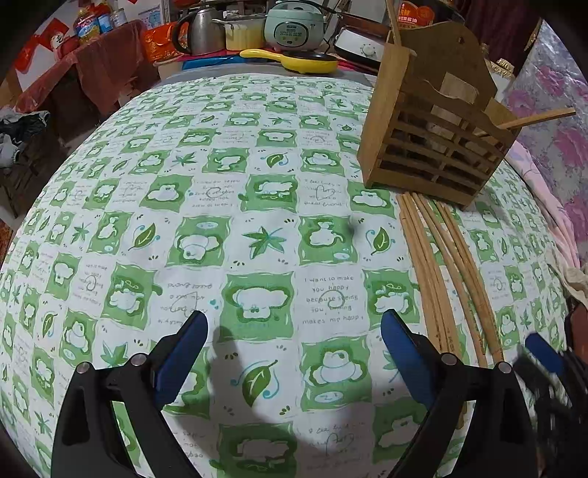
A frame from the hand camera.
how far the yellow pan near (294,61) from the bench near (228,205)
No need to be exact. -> Approx. 49 centimeters.
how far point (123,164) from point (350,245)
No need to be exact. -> Approx. 26 centimeters.
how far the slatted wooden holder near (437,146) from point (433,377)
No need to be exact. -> Approx. 19 centimeters.
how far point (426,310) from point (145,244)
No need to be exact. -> Approx. 22 centimeters.
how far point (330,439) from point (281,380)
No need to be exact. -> Approx. 5 centimeters.
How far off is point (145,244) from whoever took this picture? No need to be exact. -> Approx. 15 centimeters.
